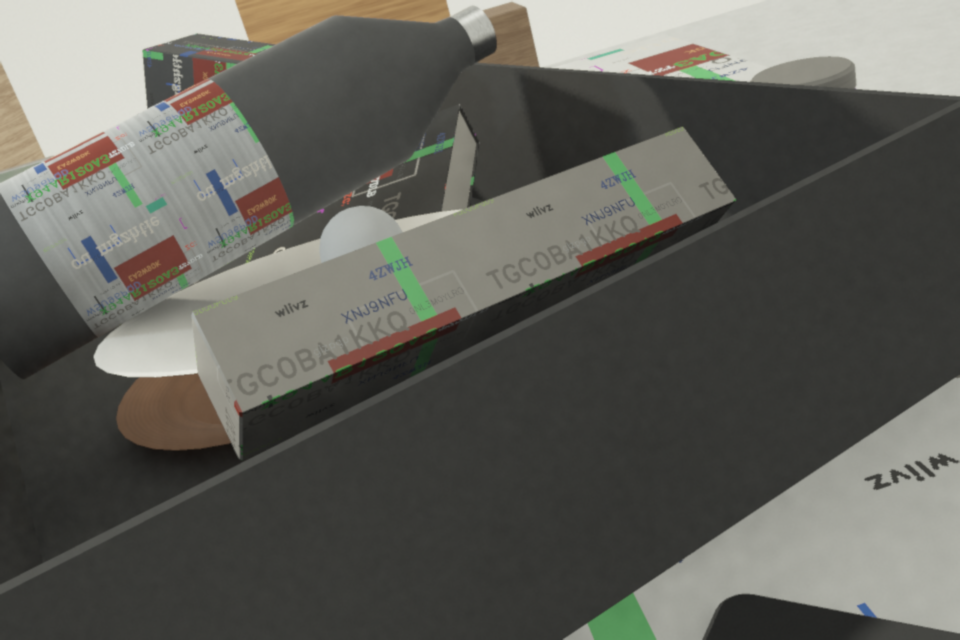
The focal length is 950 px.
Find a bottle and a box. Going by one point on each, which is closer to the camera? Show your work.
Bottle: pixel (216, 174), depth ≈ 46.3 cm
Box: pixel (442, 288), depth ≈ 31.9 cm
Depths: 31.9 < 46.3
Answer: box
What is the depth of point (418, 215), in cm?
55.9
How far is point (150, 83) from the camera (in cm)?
63.7
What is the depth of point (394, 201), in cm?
58.3
